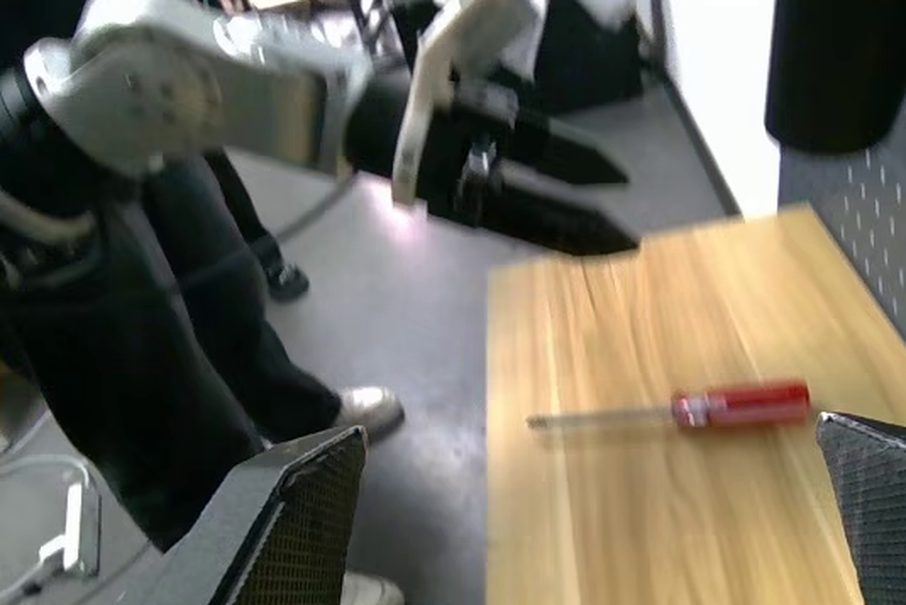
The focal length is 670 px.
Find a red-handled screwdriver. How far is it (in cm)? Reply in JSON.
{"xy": [766, 404], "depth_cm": 40.8}
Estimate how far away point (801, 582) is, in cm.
33.7
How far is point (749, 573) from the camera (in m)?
0.347
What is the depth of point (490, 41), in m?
0.265
